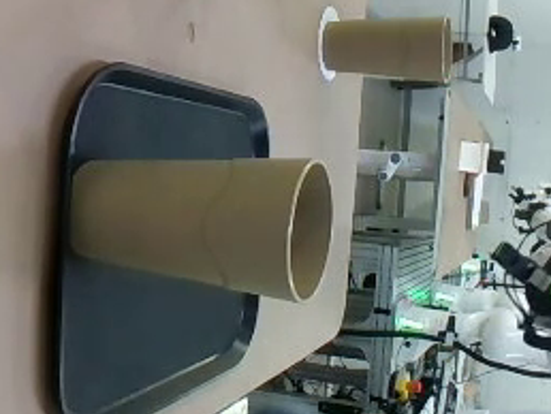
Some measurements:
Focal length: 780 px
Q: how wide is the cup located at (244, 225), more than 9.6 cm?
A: no
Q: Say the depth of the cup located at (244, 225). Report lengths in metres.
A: about 0.428 m
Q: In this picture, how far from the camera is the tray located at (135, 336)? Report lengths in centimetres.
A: about 58.6 cm
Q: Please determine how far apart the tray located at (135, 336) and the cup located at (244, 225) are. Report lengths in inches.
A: about 8.1 in
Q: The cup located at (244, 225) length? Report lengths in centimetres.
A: about 16.6 cm
